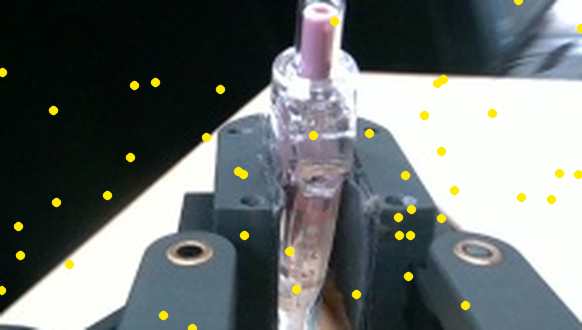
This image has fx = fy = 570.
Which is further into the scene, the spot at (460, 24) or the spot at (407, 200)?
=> spot at (460, 24)
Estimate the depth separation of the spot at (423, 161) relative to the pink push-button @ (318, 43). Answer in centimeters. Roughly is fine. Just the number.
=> 39
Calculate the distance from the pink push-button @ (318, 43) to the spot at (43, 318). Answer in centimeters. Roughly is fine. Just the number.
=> 48
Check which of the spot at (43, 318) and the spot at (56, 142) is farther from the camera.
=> spot at (56, 142)
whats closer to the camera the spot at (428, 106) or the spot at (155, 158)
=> spot at (428, 106)
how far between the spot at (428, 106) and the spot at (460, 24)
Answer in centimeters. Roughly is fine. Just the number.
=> 104
